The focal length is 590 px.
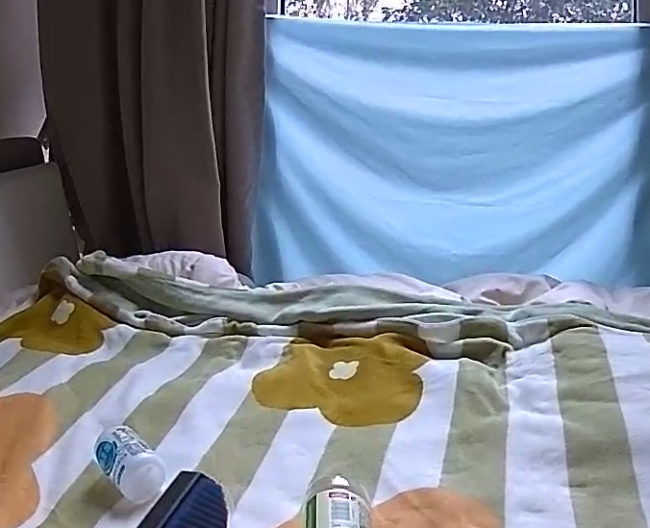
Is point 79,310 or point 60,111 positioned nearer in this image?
point 79,310

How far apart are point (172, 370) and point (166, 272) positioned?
0.284 metres

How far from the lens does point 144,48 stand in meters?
1.222

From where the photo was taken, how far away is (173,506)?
0.104 m

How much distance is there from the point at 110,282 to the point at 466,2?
0.981 metres

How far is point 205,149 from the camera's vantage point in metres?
1.265

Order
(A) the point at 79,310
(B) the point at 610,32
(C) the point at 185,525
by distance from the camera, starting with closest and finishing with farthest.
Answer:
1. (C) the point at 185,525
2. (A) the point at 79,310
3. (B) the point at 610,32

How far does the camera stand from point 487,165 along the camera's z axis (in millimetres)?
1306

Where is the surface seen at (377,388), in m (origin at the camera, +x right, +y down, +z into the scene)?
(0.069, 0.168, 0.791)

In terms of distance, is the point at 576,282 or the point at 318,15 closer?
the point at 576,282

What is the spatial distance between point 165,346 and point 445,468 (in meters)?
0.530

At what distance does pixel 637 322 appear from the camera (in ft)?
2.835

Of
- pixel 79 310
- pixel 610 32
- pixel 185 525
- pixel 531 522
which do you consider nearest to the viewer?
pixel 185 525

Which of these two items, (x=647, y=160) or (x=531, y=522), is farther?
(x=647, y=160)

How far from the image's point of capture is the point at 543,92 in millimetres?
1234

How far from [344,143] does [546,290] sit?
610mm

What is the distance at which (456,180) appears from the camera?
4.377 feet

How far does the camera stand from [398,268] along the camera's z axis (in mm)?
1416

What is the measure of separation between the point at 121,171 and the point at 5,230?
0.331 m

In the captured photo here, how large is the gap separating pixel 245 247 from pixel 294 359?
57.1cm

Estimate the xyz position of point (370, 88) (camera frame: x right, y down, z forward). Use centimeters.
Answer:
(9.4, -41.1, 134.4)

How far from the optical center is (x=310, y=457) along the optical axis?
0.662 m

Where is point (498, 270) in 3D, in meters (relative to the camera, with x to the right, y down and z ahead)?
(0.405, 0.014, 1.344)
